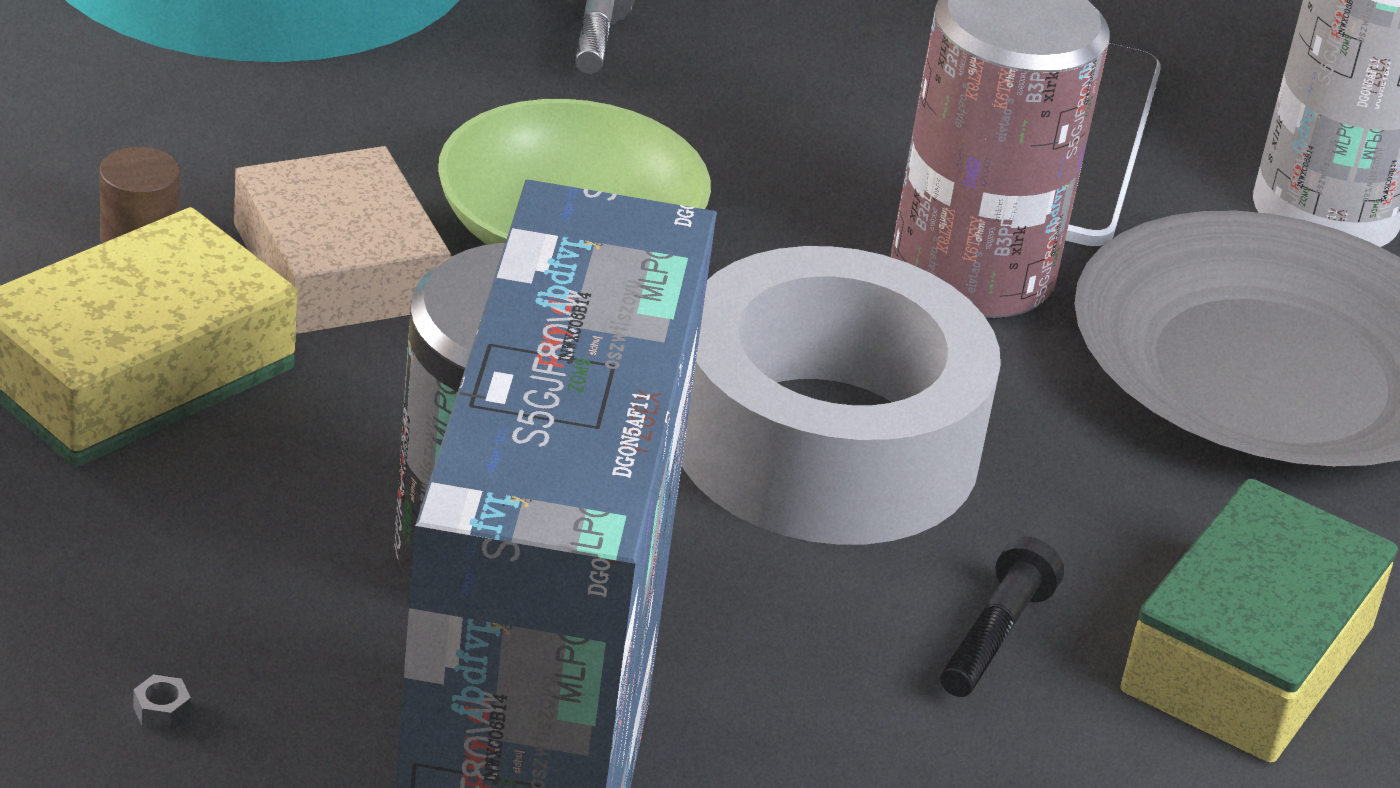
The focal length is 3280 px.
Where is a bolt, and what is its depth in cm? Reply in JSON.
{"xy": [596, 29], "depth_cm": 137.5}
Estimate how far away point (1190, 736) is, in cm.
110.3
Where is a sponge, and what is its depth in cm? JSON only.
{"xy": [140, 335], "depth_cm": 115.1}
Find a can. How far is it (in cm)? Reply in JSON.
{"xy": [1000, 146], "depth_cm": 122.2}
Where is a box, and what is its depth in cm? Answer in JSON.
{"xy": [556, 500], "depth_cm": 85.0}
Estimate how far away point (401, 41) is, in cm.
138.8
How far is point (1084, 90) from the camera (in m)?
1.219
